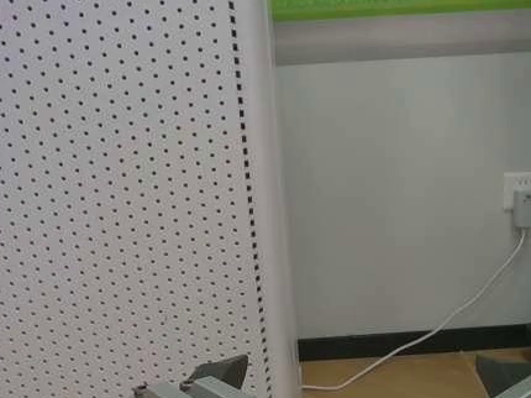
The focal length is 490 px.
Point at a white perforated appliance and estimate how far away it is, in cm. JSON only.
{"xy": [115, 236], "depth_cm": 56.4}
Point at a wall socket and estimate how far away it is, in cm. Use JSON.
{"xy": [515, 181], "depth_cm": 108.5}
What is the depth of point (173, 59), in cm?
51.7
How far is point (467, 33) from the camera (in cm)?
100.3
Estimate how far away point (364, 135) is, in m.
1.05
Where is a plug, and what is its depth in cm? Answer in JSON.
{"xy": [524, 211], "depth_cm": 107.8}
